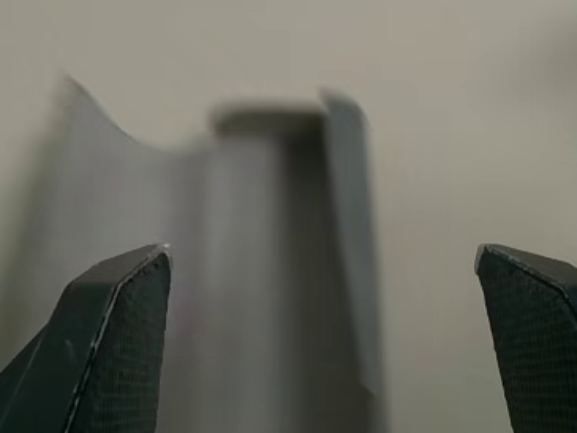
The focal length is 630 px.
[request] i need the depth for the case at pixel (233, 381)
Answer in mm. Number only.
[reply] 192
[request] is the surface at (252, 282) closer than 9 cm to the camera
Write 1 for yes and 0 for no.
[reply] 0
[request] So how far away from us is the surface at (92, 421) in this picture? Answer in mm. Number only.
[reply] 64
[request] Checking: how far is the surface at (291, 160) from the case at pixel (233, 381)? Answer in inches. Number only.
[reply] 3.4
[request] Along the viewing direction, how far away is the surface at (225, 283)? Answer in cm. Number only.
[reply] 21.2
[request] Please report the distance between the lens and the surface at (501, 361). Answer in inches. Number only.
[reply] 3.9
